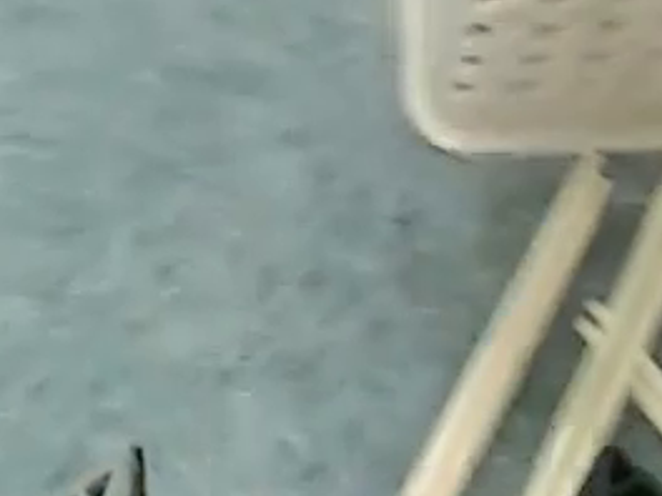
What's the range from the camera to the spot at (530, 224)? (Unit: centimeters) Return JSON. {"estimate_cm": 31.6}
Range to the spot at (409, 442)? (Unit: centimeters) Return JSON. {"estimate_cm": 30.0}
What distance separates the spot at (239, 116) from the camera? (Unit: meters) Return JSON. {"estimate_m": 0.329}
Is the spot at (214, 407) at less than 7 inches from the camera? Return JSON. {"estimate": false}
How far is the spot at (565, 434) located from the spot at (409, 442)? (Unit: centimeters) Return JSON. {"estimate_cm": 4.0}
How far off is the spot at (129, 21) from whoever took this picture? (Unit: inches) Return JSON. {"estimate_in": 13.3}
